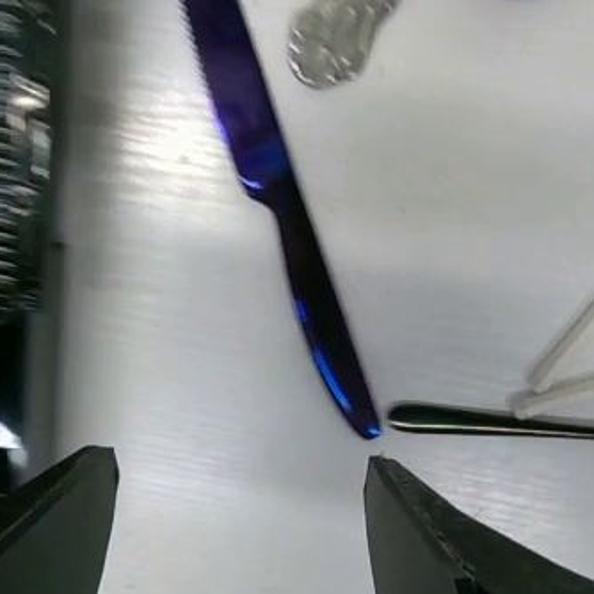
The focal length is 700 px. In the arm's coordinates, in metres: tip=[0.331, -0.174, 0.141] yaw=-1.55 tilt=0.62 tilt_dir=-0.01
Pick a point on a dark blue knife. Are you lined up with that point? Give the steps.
Dark blue knife: pixel (246, 112)
Going straight down, the gripper lands at: (241, 351)
Gap right in the image ≈ 0.002 m
Gap up in the image ≈ 0.084 m
Image right, in the arm's axes = (cos(yaw), sin(yaw)) = (cos(-1.55), sin(-1.55)) = (0.021, -1.000)
Image up, in the arm's axes = (-sin(yaw), cos(yaw)) = (1.000, 0.021)
Move = gap right · image right + gap up · image up = 0.002 · (0.021, -1.000) + 0.084 · (1.000, 0.021) = (0.084, 0.000) m
Target = tip + move = (0.331, -0.174) + (0.084, 0.000) = (0.415, -0.174) m
Length of the move = √(0.084² + 0.000²) = 0.084 m
Lined up (within 0.02 m)? 0.084 ≥ 0.02, so no
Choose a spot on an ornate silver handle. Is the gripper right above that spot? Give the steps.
Ornate silver handle: pixel (331, 32)
Going straight down, the gripper lands at: (241, 351)
Gap right in the image ≈ 0.030 m
Gap up in the image ≈ 0.109 m
Image right, in the arm's axes = (cos(yaw), sin(yaw)) = (cos(-1.55), sin(-1.55)) = (0.021, -1.000)
Image up, in the arm's axes = (-sin(yaw), cos(yaw)) = (1.000, 0.021)
Move = gap right · image right + gap up · image up = 0.030 · (0.021, -1.000) + 0.109 · (1.000, 0.021) = (0.110, -0.028) m
Target = tip + move = (0.331, -0.174) + (0.110, -0.028) = (0.441, -0.202) m
Length of the move = √(0.110² + (-0.028)²) = 0.114 m
Lined up (within 0.02 m)? 0.114 ≥ 0.02, so no
